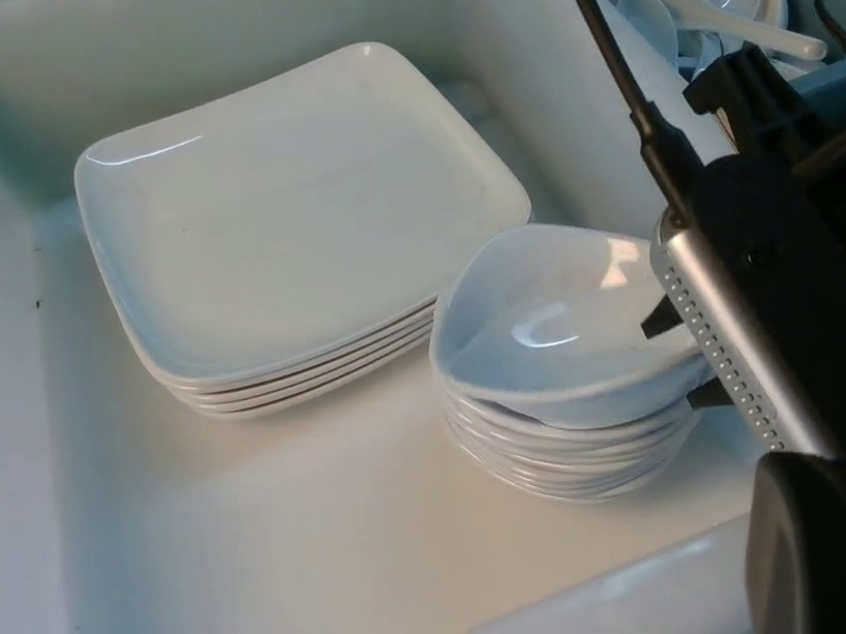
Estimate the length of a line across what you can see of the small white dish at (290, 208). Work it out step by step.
Physical size ~ 23.5 cm
Edges: (106, 288), (484, 144)
Apparent size = sqrt((484 - 106)**2 + (288 - 144)**2) = 404 px
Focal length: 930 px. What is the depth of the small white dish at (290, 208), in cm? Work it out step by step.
Distance = focal length * physical size / apparent size = 930 * 23.5 / 404 = 54.1 cm
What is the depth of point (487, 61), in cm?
67.1
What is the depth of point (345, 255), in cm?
54.7
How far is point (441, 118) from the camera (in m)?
0.60
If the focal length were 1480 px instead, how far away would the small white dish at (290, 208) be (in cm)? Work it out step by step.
Distance = focal length * physical size / apparent size = 1480 * 23.5 / 404 = 86.1 cm
